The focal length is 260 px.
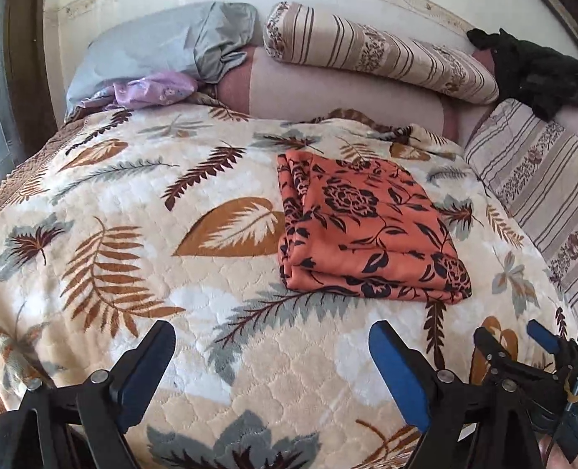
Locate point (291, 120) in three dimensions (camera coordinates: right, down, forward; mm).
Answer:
(12, -322, 672)

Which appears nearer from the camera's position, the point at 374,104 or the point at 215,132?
the point at 215,132

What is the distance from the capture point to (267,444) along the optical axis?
15.0 cm

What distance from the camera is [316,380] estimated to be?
187 millimetres

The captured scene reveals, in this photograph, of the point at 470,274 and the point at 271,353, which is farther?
the point at 470,274

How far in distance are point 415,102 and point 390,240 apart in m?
0.641

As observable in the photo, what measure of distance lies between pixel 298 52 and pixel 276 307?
0.623m

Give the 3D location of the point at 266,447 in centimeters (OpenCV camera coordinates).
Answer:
(-1.5, 16.6, 14.8)

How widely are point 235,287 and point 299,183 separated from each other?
0.155 m

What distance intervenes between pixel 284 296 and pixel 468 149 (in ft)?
2.618

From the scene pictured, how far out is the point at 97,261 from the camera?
228mm

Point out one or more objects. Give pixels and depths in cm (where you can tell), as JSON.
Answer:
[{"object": "striped cushion", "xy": [542, 191]}, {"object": "lilac cloth", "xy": [155, 90], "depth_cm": 51.0}, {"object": "striped bolster", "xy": [376, 53], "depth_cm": 50.9}, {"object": "leaf-patterned blanket", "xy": [145, 257], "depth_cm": 25.2}, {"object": "grey pillow", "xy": [162, 49], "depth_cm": 54.2}]

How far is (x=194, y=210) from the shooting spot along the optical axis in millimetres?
327

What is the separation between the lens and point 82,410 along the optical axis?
0.041 metres

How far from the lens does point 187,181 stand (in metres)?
0.374

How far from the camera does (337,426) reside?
6.46 inches

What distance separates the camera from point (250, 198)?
1.191 feet

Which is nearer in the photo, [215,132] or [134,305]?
[134,305]
